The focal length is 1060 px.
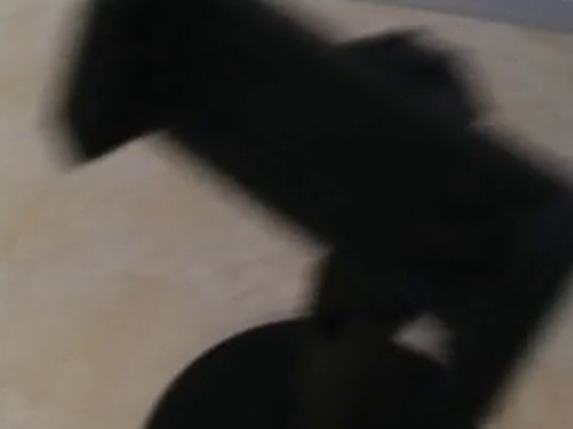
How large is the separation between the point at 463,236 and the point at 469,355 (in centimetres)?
1.5

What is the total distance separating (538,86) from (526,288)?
1.002ft

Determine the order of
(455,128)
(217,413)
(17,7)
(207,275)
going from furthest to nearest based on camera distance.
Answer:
(17,7)
(207,275)
(217,413)
(455,128)

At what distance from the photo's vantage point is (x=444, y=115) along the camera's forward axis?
135mm

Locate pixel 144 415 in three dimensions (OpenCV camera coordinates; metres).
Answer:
(-0.046, 0.065, 0.340)

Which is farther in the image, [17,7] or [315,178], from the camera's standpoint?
[17,7]

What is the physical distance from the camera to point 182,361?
13.79 inches

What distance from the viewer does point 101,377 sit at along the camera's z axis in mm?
346

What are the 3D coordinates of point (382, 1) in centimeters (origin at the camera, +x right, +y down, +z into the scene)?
(4.1, -9.0, 44.4)

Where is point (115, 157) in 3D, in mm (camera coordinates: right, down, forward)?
(-63, -21, 391)

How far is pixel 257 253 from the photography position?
1.224 feet

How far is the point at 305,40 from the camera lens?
0.458 feet

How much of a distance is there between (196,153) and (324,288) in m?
0.061

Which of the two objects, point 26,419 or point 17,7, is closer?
point 26,419

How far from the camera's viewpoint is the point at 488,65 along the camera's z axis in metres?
0.423

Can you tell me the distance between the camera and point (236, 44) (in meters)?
0.143

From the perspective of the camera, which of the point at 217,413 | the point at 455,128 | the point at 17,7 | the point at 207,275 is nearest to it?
the point at 455,128

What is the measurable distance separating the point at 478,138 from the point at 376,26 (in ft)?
1.000

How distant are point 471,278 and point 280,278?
0.235 metres

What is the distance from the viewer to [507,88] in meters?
0.417

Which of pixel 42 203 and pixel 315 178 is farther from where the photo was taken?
pixel 42 203

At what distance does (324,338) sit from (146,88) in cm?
8.6

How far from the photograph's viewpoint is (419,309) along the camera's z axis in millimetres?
141
